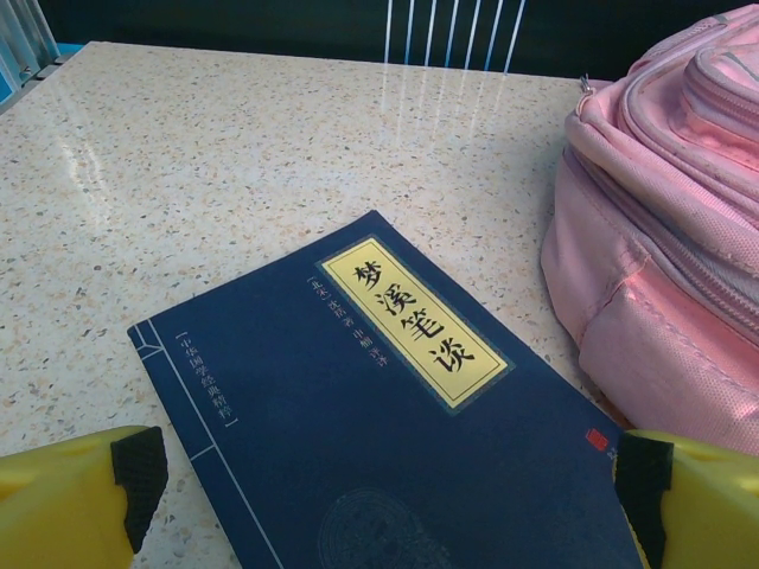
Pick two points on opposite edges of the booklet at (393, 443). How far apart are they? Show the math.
True size ≈ 13.4 cm
Edge pixels: (222, 525), (552, 368)
Size in the image = √((552 − 222)² + (525 − 368)²) = 365 px
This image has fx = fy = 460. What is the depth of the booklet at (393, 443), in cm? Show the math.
Depth = focal length × true size / size in the image = 460 × 13.4 / 365 = 16.9 cm
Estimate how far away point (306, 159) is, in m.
0.294
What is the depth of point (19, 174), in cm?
26.7
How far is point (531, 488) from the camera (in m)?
0.157
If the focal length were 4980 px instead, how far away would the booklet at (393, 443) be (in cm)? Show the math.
Depth = focal length × true size / size in the image = 4980 × 13.4 / 365 = 182.8 cm
